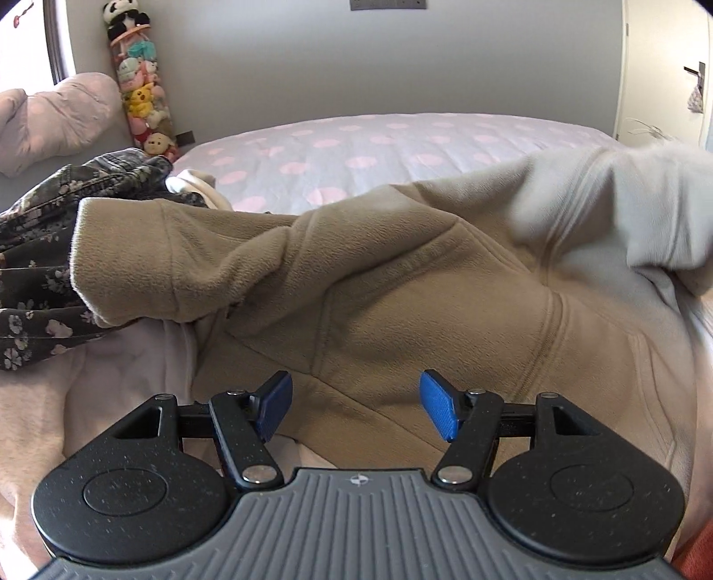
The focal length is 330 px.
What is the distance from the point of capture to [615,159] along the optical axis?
258 mm

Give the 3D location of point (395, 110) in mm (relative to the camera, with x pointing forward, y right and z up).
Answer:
(1743, 231, 1123)

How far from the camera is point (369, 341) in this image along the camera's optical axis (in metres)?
0.267

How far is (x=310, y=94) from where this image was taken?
1660mm

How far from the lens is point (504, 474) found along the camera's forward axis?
0.061 m

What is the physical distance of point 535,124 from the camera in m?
0.996

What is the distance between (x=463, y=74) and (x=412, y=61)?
1.042 ft

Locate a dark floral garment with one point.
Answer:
(39, 249)

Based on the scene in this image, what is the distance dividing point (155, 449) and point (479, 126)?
1164mm

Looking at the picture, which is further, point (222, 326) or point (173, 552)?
point (222, 326)

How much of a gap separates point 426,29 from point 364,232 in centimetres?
191.1

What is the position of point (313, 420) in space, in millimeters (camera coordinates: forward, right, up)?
(272, -37, -102)

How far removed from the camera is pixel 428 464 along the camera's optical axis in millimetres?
243

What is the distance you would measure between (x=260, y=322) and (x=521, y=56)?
2230mm

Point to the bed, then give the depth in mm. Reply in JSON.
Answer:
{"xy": [400, 147], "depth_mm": 785}

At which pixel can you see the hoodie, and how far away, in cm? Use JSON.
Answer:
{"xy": [379, 285], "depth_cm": 27.1}

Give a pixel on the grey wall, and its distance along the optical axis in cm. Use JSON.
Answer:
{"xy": [357, 68], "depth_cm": 156.4}

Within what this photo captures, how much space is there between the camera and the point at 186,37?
1.308m

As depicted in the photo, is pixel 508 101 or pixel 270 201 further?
pixel 508 101

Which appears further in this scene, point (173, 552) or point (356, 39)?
point (356, 39)

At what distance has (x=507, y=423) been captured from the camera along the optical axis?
94 mm
